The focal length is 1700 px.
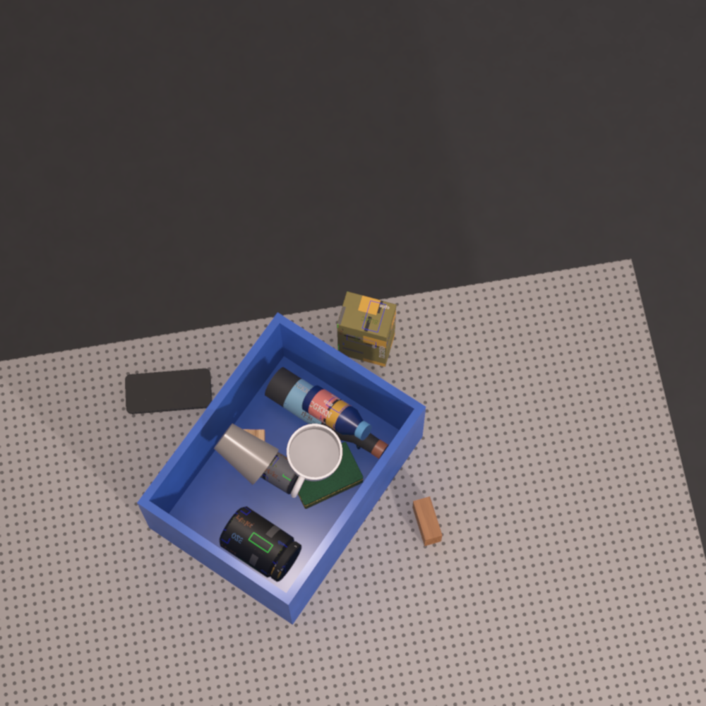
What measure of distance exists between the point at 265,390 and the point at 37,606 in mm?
539

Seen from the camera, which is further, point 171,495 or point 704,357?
point 704,357

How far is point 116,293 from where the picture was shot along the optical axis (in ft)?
12.36

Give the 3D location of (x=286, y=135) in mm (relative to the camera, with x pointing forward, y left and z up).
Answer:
(3897, 153, 499)

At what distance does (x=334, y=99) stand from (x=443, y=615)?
148.9cm

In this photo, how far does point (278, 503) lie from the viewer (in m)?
2.94

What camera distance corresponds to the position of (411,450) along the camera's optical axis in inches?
116.34

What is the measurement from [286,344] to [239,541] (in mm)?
357

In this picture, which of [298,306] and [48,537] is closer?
[48,537]

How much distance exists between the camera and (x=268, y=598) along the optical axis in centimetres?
277.6

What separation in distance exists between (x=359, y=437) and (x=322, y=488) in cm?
12.2

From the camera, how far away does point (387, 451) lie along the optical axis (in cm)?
279.2

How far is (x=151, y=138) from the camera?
12.782 feet

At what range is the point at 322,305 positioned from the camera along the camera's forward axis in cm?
375.5

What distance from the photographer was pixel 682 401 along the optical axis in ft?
12.06

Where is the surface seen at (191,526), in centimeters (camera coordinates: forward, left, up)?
(292.2, 27.7, -29.8)
